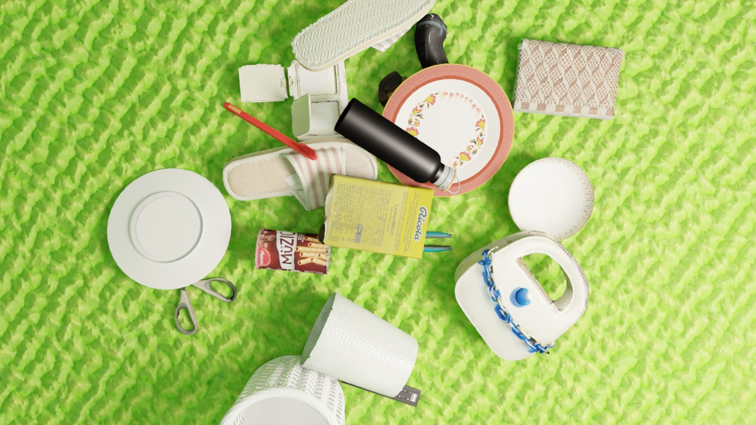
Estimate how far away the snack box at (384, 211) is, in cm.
89.9
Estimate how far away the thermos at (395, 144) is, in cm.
88.8
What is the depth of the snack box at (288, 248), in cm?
91.9
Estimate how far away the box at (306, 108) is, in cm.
89.9
